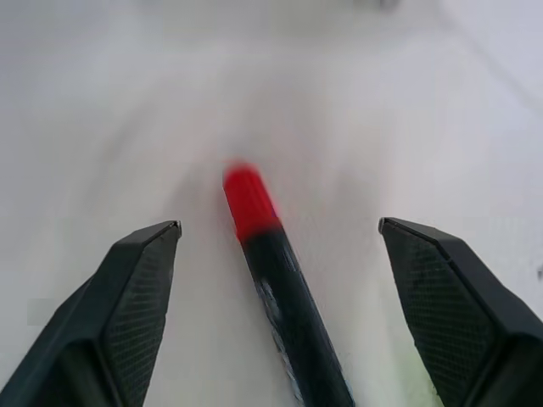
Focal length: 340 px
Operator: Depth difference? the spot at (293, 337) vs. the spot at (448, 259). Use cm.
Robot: About 4.5 cm.
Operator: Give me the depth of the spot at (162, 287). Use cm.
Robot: Roughly 8.3 cm.
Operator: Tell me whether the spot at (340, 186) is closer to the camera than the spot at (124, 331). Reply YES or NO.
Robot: NO.
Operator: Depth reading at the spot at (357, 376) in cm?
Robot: 12.1 cm, roughly.
